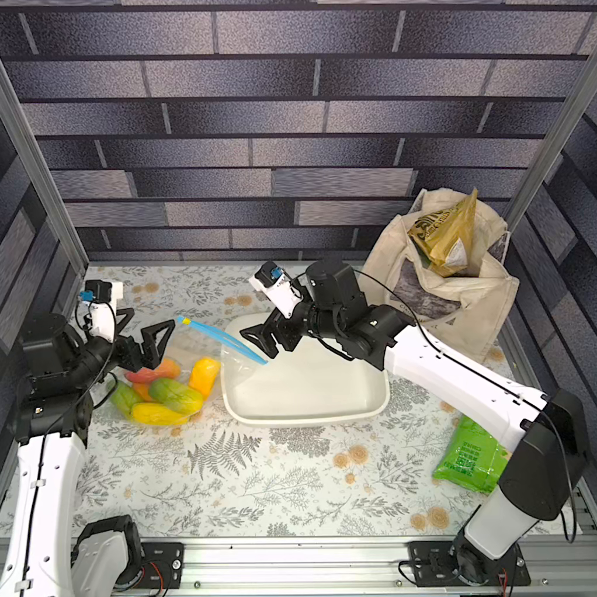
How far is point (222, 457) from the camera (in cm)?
88.1
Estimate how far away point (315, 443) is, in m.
0.901
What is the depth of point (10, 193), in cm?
94.0
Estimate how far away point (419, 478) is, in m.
0.857
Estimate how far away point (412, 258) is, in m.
0.906
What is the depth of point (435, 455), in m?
0.883
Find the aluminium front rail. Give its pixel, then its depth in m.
(312, 568), 0.774 m
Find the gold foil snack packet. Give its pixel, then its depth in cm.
(440, 237), 94.8 cm
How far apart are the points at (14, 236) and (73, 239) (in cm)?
23.0
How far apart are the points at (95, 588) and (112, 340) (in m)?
0.320
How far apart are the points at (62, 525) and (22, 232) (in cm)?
75.0
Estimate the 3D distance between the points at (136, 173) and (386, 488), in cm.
91.4
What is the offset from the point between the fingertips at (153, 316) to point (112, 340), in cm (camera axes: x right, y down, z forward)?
-3.9, 3.3, -9.1
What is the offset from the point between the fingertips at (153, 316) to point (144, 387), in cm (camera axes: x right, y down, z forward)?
-6.1, 15.6, 16.5
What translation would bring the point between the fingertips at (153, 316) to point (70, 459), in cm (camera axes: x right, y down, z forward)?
-3.3, 15.7, -24.3
